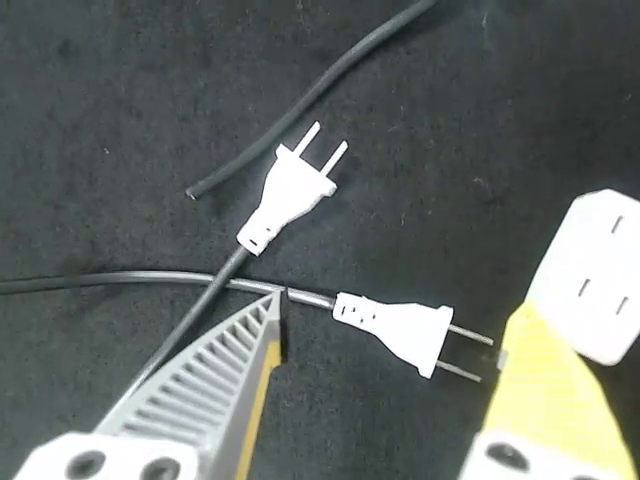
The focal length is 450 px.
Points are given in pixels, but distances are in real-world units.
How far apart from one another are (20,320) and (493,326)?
17.7cm

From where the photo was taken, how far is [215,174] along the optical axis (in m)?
0.17

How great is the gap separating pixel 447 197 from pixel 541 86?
52mm

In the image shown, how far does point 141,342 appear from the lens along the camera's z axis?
0.17 meters

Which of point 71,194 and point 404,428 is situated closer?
point 404,428

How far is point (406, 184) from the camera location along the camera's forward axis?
165 mm

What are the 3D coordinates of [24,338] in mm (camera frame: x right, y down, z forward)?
(-111, 41, 178)

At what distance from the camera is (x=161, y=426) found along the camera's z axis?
8.2 centimetres

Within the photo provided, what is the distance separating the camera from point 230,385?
9.3 cm

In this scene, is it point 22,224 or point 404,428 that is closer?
point 404,428

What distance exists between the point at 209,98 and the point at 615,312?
0.16 metres

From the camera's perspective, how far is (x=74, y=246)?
0.18m

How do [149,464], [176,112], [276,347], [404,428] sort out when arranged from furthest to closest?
[176,112], [404,428], [276,347], [149,464]

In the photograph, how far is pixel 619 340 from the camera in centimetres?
13.4

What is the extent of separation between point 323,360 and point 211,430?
8.4cm

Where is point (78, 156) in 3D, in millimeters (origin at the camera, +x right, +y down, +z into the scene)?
(-92, -31, 184)

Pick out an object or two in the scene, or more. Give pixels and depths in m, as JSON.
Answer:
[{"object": "socket block", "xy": [590, 275], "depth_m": 0.135}]

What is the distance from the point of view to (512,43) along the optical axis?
0.546ft
